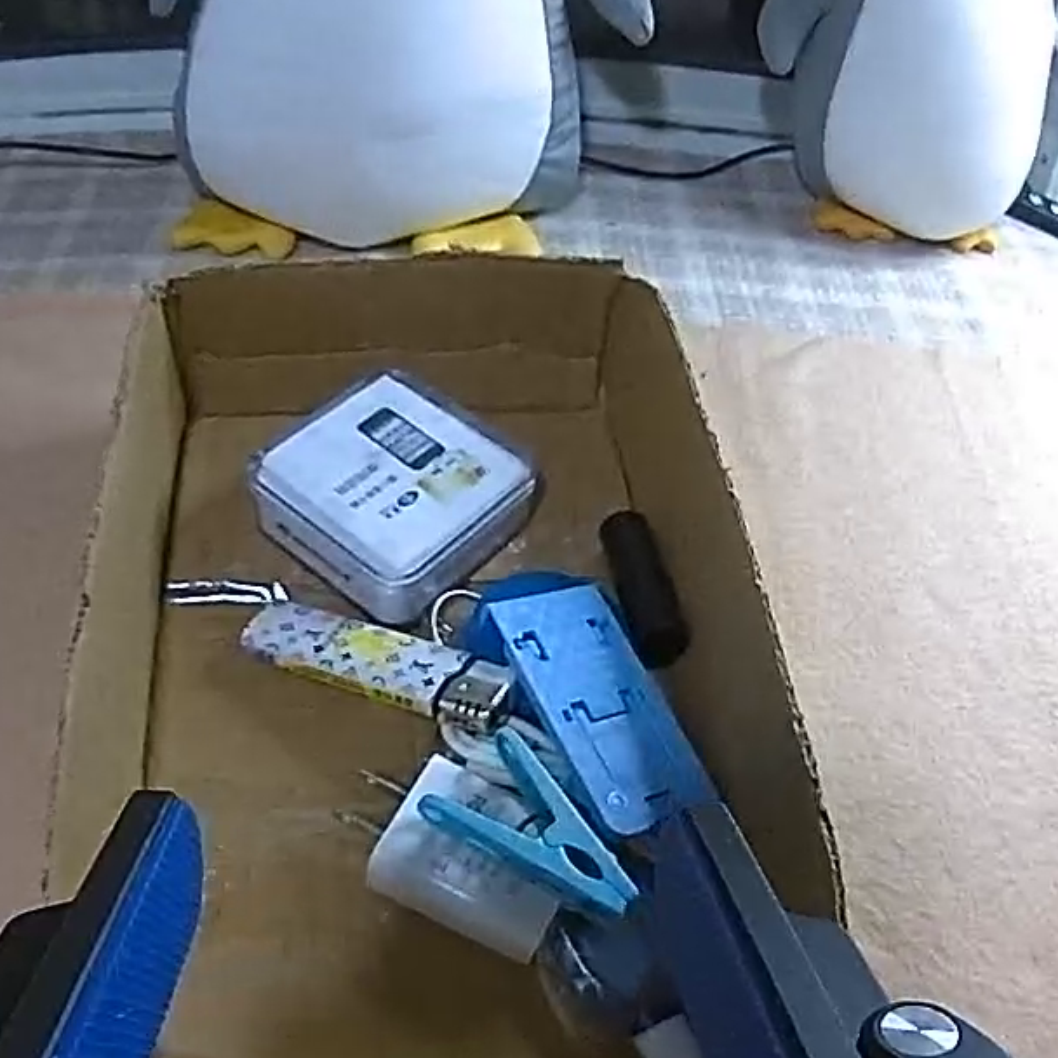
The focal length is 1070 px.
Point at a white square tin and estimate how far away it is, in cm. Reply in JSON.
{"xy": [392, 491], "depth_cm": 33.0}
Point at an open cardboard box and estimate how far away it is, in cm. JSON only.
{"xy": [113, 569], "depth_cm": 28.7}
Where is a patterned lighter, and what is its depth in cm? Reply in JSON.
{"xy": [348, 656], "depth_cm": 30.2}
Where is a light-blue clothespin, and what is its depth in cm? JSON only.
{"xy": [566, 830], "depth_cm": 24.7}
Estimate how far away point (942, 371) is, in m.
0.428
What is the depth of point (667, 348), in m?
0.333
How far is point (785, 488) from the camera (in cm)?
38.1
